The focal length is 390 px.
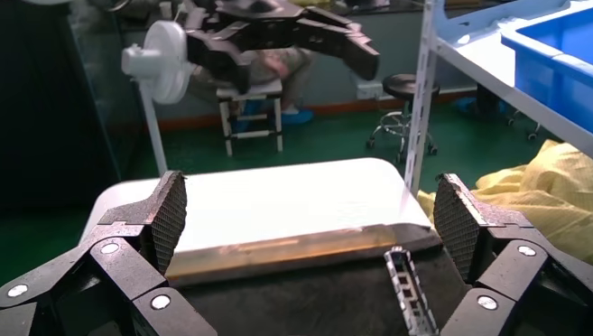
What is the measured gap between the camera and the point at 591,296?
9.0 cm

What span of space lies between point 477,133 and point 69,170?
2440 millimetres

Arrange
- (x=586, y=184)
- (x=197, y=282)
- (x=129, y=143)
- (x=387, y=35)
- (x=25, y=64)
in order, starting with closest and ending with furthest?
(x=197, y=282)
(x=586, y=184)
(x=25, y=64)
(x=129, y=143)
(x=387, y=35)

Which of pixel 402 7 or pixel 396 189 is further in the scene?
pixel 402 7

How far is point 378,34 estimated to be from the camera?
260.8 cm

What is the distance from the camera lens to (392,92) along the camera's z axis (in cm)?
215.6

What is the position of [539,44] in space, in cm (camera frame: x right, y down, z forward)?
(23.5, -12.0, 38.0)

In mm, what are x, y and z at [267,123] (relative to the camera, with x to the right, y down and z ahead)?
(-191, -294, 2579)

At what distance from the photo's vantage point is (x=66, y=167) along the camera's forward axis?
181.6 cm

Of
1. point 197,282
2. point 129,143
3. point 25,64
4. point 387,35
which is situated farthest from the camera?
point 387,35

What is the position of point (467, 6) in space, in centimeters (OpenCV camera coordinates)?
(114.2, -108.1, 262.4)

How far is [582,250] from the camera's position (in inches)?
22.70

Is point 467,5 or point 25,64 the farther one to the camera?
point 467,5

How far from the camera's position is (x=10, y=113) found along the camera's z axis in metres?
1.629

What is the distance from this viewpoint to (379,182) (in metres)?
0.756

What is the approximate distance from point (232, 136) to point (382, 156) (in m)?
0.918

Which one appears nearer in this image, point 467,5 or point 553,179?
point 553,179

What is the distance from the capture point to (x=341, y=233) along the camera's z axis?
60.9 centimetres

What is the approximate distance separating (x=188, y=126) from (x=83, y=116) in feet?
3.548

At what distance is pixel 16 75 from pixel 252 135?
1.241 metres

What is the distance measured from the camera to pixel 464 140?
2.576 meters

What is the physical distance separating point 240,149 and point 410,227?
1932mm

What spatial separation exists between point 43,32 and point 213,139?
123.9cm
